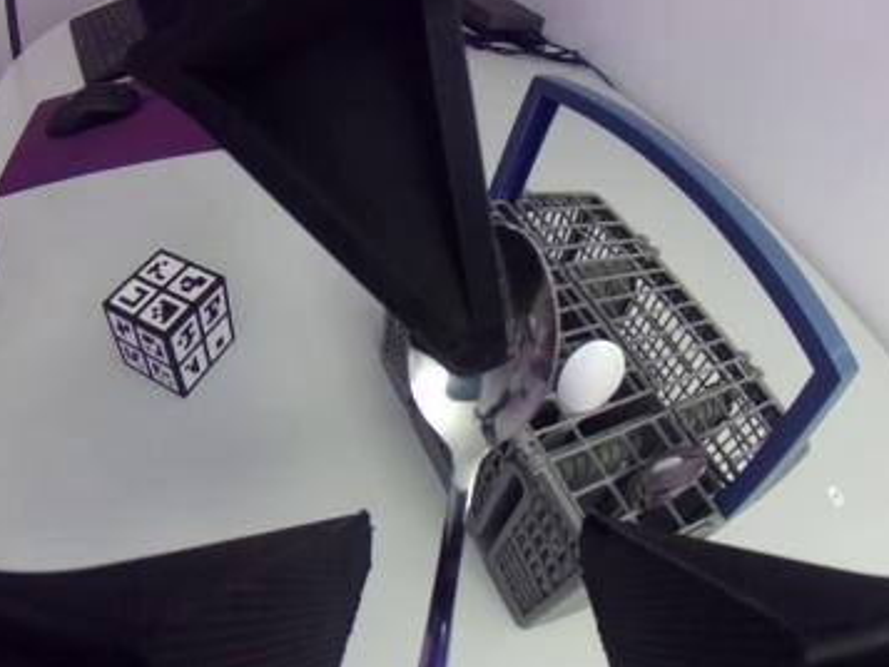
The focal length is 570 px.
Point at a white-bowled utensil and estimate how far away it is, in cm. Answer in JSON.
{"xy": [586, 369], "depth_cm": 22.9}
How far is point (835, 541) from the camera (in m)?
0.37
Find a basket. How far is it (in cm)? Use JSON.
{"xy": [643, 387], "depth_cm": 25.9}
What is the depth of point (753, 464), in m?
0.21
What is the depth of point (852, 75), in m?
0.50
